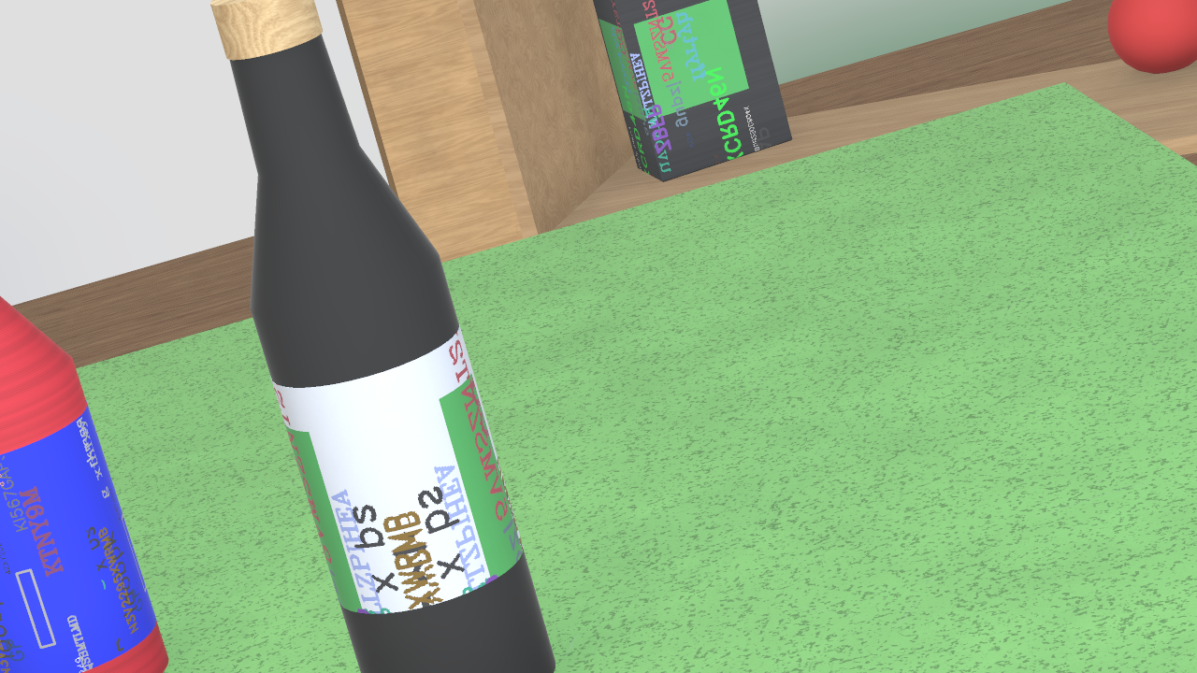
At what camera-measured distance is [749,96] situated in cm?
231.8

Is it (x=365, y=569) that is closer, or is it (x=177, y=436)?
(x=365, y=569)

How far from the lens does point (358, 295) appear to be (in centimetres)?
99.4

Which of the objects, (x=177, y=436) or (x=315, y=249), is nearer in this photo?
(x=315, y=249)

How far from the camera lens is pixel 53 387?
3.641 ft

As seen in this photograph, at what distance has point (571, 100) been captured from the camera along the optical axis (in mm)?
2328

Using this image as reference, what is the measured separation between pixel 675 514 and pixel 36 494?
22.1cm

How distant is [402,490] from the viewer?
3.314ft

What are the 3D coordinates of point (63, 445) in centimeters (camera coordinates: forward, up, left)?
(111.2, -3.6, 17.8)

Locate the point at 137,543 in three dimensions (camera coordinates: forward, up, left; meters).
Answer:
(1.297, -0.080, 0.179)

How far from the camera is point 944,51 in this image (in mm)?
5233

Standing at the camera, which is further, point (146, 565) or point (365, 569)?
point (146, 565)

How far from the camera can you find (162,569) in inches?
49.49

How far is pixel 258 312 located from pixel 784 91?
14.072ft

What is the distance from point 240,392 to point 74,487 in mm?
356

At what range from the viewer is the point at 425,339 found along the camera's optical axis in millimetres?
1006

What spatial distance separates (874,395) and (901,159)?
13.49 inches
